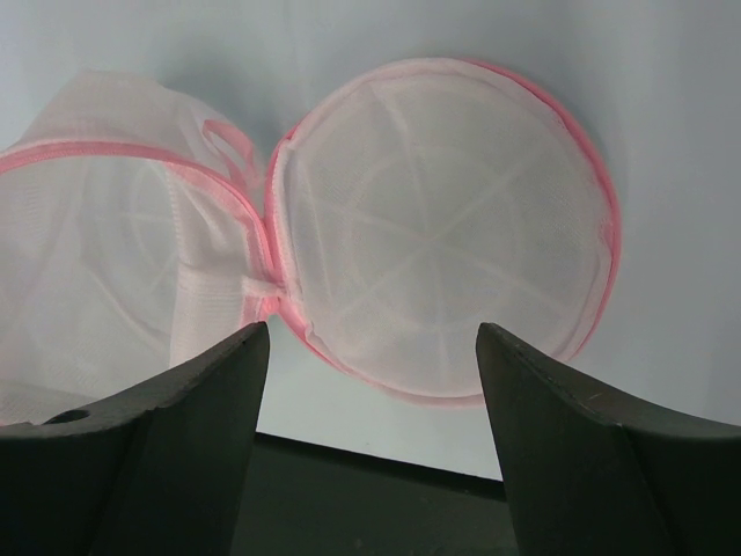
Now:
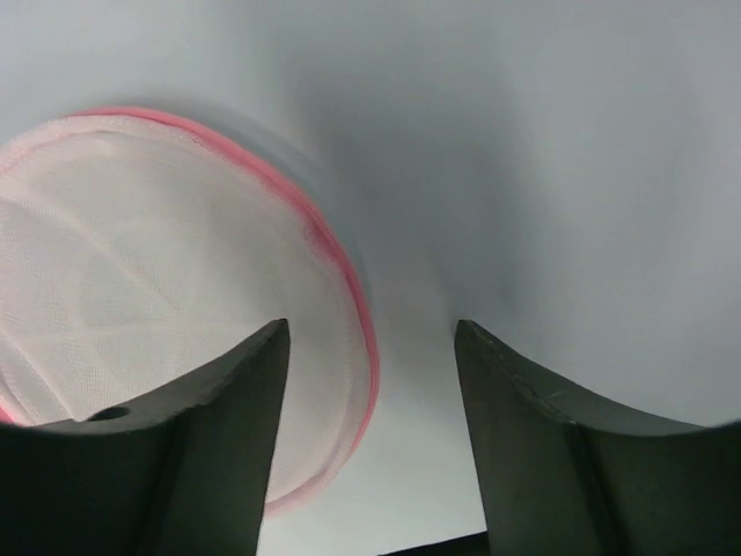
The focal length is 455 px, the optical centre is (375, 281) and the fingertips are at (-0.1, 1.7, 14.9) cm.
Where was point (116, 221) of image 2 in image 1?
[435, 145]
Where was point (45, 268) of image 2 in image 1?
[360, 154]
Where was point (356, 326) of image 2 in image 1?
[596, 300]
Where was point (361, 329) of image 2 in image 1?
[598, 303]
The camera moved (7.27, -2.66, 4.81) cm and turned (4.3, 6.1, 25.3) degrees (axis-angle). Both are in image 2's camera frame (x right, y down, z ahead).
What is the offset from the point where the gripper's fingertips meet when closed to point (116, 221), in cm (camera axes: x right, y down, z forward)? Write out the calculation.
In image 1: (435, 145)
Lens distortion: small
Corrected for the turn = (435, 145) rotated by (-4.3, -6.1, -25.3) degrees = (332, 179)
Disparity in x = 332 - 116 = 216 px
Pixels from centre = 332 - 375 = -43 px
Depth = (focal length * move right - pixels from centre * move ahead) / disparity = (455 * 7.27 - (-43) * 4.81) / 216 = (3307.85 - (-206.83)) / 216 = 3514.68 / 216 = 16.3 cm
Right of the camera = (x - centre x) * depth / focal length = (116 - 375) * 16.3 / 455 = -9.3 cm
Down from the camera = (y - centre y) * depth / focal length = (221 - 281) * 16.3 / 455 = -2.1 cm
Offset = (right, down, depth) - fingertips = (-9.3, -2.1, 16.3) - (-0.1, 1.7, 14.9) = (-9.2, -3.8, 1.4) cm
Between the fingers? no
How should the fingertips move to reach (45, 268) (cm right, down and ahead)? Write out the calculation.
In image 1: (360, 154)
Lens distortion: small
Corrected for the turn = (360, 154) rotated by (-4.3, -6.1, -25.3) degrees = (268, 216)
Disparity in x = 268 - 45 = 223 px
Pixels from centre = 268 - 375 = -107 px
Depth = (focal length * move right - pixels from centre * move ahead) / disparity = (455 * 7.27 - (-107) * 4.81) / 223 = (3307.85 - (-514.67)) / 223 = 3822.52 / 223 = 17.1 cm
Right of the camera ~ -12.6 cm
Down from the camera ~ -0.5 cm
Offset = (right, down, depth) - fingertips = (-12.6, -0.5, 17.1) - (-0.1, 1.7, 14.9) = (-12.5, -2.2, 2.2) cm
Between the fingers? no
